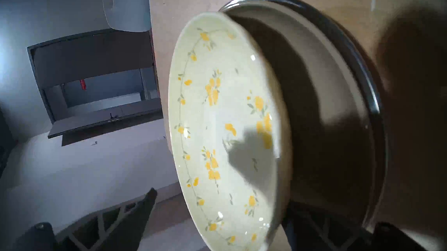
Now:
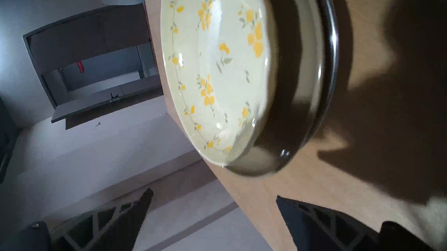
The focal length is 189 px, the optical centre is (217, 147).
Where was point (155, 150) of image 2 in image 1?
[150, 175]
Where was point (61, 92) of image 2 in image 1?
[61, 107]
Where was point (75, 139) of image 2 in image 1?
[70, 157]
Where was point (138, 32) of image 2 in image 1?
[142, 56]
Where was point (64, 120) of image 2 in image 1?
[61, 137]
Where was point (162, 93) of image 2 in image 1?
[161, 117]
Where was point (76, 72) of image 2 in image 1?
[78, 88]
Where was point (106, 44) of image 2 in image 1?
[109, 65]
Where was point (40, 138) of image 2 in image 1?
[35, 152]
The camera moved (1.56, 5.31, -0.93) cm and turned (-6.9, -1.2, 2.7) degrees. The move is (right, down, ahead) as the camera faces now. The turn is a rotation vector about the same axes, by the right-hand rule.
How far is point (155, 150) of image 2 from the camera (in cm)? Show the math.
In image 1: (150, 175)
Lens distortion: small
With the camera's turn undone = (150, 175) rotated by (6.9, 1.2, -2.7) degrees = (156, 155)
Shift in y = 155 − 150 = 5 px, too small to triangulate
Estimated depth ≈ 199.1 cm
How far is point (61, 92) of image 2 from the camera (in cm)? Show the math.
In image 1: (61, 107)
Lens distortion: too large to triangulate
Estimated depth ≈ 441.5 cm
